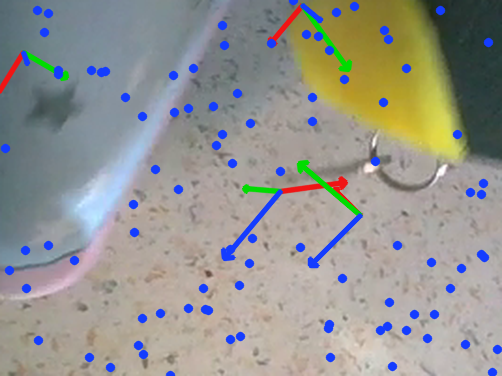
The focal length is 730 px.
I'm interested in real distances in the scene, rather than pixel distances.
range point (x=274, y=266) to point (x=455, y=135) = 9.6 centimeters.
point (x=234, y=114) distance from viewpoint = 21.5 centimeters.
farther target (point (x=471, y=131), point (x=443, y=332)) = Point (x=443, y=332).
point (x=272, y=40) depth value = 24.3 centimeters.
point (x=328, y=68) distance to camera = 12.3 centimeters.
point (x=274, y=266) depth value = 19.5 centimeters.
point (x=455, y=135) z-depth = 10.7 centimeters.
